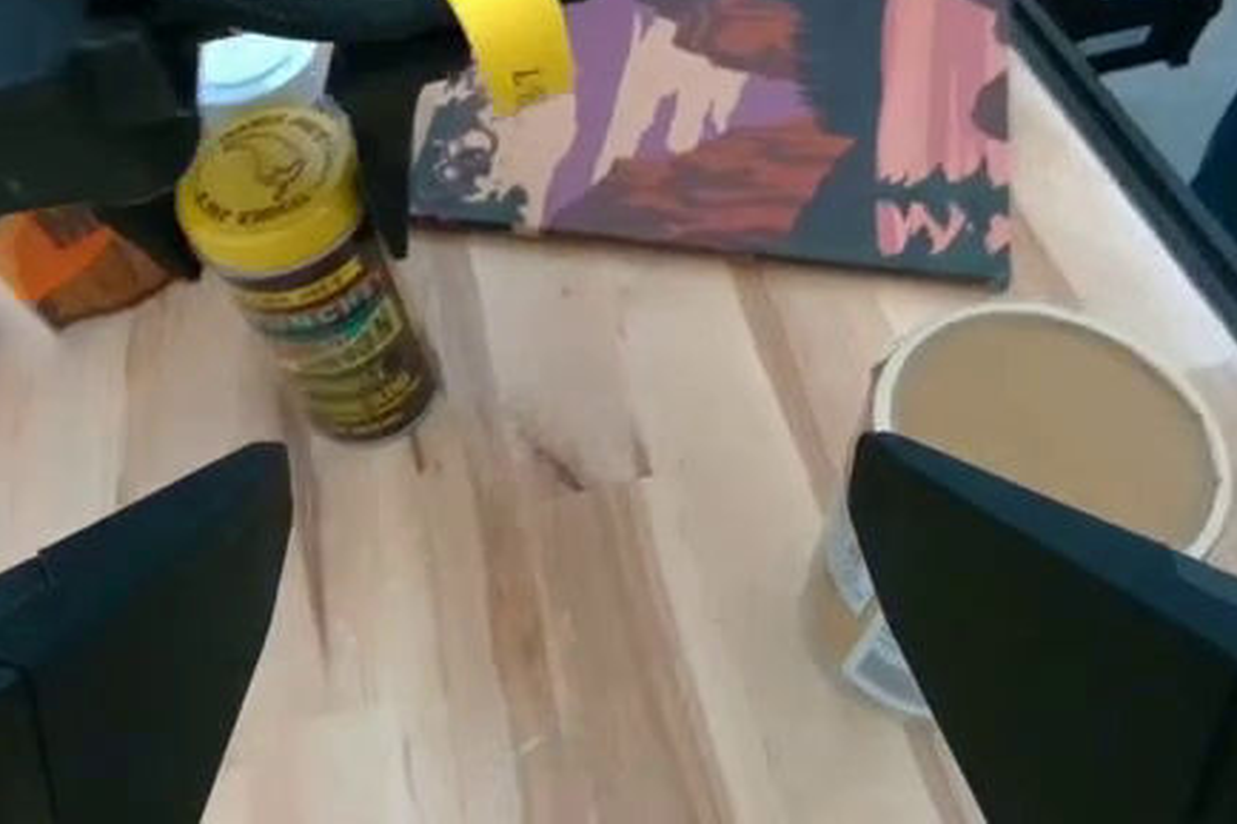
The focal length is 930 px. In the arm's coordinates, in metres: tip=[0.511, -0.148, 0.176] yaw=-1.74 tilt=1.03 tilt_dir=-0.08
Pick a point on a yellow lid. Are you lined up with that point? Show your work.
Yellow lid: at (269, 198)
Where the gripper would land if lowered vertically: (638, 794)
Offset right in the image ≈ -0.075 m
Offset up in the image ≈ 0.112 m
Image right, in the arm's axes = (cos(yaw), sin(yaw)) = (cos(-1.74), sin(-1.74)) = (-0.168, -0.986)
Image up, in the arm's axes = (-sin(yaw), cos(yaw)) = (0.986, -0.168)
Move = offset right * image right + offset up * image up = -0.075 * (-0.168, -0.986) + 0.112 * (0.986, -0.168) = (0.123, 0.055) m
Target = tip + move = (0.511, -0.148) + (0.123, 0.055) = (0.634, -0.093) m
Length of the move = sqrt(0.123^2 + 0.055^2) = 0.135 m
Lined up (within 0.02 m)? 0.135 >= 0.02, so no
